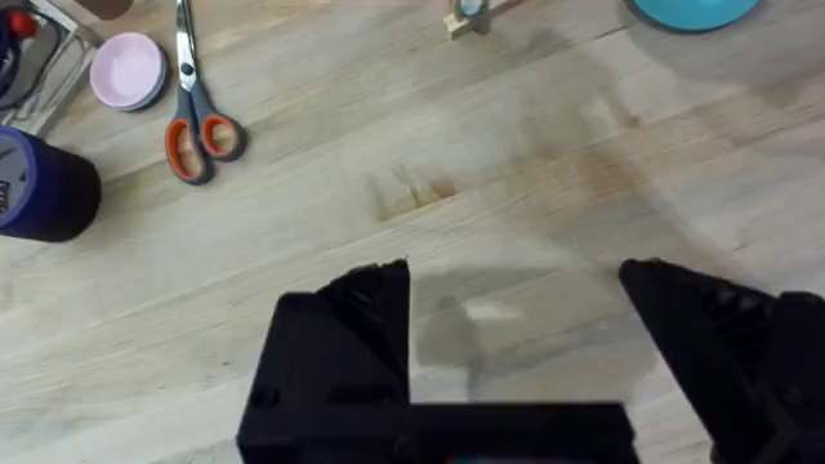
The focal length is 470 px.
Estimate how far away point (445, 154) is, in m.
0.42
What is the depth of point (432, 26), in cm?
44.2
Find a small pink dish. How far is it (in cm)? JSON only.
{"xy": [130, 70], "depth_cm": 47.8}
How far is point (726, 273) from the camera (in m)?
0.37
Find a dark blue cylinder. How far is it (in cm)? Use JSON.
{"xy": [39, 187], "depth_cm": 40.8}
